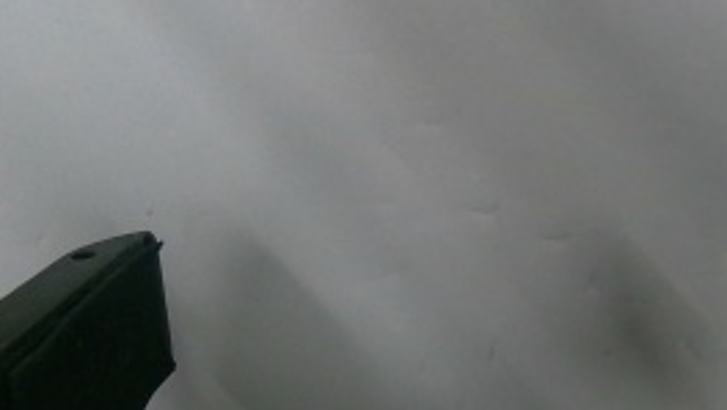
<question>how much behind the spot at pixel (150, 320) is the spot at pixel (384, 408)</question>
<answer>0.022 m</answer>
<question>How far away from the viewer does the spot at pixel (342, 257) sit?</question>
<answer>0.109 m</answer>
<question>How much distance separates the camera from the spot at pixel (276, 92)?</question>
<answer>0.109 m</answer>
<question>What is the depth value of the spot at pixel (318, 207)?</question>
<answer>0.109 m</answer>
